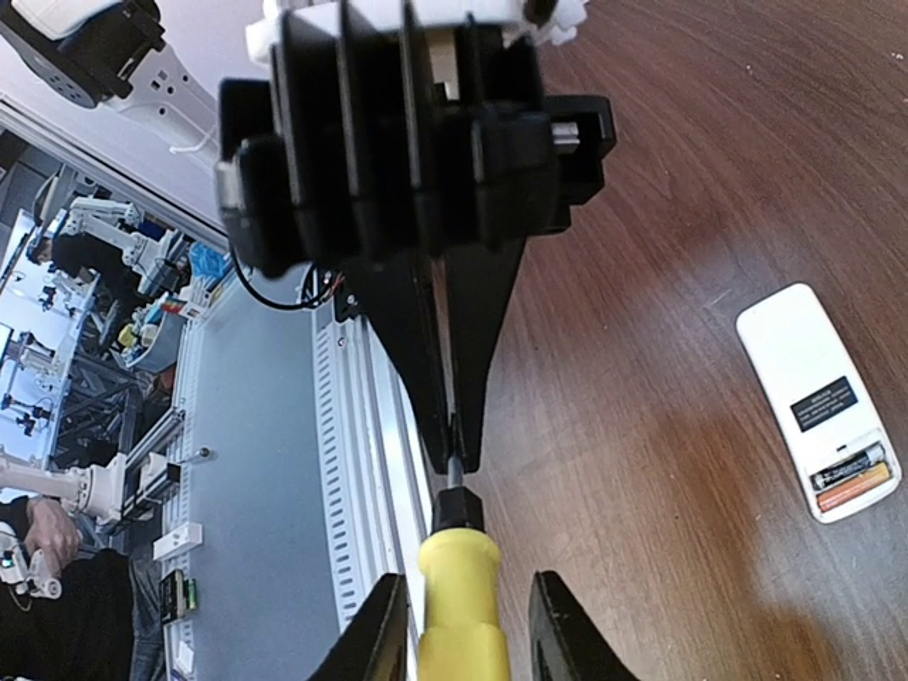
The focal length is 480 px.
Please report the distance between the fingertips and the yellow handle. Answer in cm.
1.4
